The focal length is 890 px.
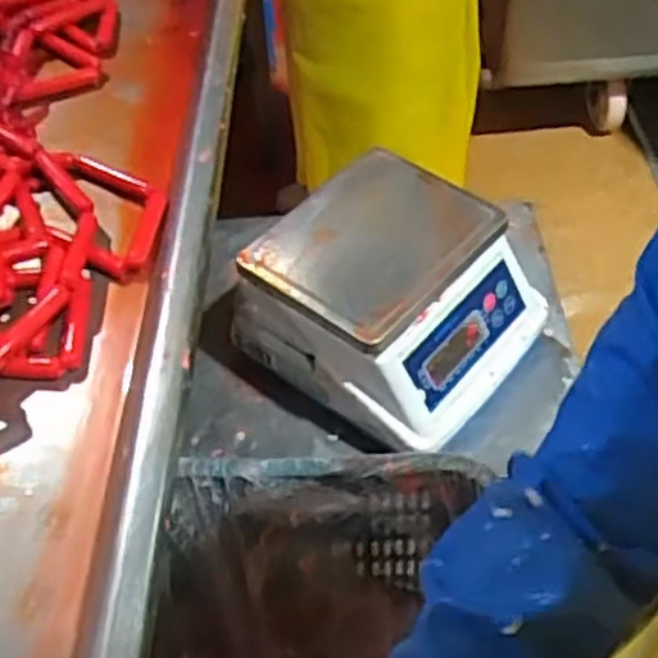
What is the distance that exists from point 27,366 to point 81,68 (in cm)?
42.6

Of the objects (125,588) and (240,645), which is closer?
(125,588)

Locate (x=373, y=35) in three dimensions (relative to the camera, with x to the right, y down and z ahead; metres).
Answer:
(0.076, -0.497, 1.484)

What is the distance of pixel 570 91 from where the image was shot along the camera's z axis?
2.04 metres

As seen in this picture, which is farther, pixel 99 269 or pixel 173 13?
pixel 173 13

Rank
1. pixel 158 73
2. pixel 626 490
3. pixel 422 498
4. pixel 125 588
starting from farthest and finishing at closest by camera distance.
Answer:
1. pixel 158 73
2. pixel 422 498
3. pixel 125 588
4. pixel 626 490

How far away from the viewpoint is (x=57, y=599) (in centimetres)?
61.5

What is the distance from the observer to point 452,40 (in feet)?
5.08

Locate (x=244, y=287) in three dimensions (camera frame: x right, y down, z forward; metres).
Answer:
(-0.081, -0.040, 0.868)

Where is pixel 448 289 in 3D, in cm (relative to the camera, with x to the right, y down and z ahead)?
(11.0, -3.7, 81.4)

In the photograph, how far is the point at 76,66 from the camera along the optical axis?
102.8 cm

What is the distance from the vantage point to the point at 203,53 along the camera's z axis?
3.465 feet

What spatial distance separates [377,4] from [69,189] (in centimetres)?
76.2

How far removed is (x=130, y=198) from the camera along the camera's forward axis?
35.66 inches

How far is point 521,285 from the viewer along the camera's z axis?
0.89 m

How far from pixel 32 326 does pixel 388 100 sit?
994mm

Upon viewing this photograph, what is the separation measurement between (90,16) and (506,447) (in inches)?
28.30

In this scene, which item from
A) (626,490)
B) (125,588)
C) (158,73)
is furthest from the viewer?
(158,73)

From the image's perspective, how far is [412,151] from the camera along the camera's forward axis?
1.69 metres

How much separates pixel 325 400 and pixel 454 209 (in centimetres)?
22.6

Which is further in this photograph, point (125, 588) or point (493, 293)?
point (493, 293)

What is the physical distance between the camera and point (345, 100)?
156.2cm

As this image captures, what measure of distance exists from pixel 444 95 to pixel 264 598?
107.9 cm
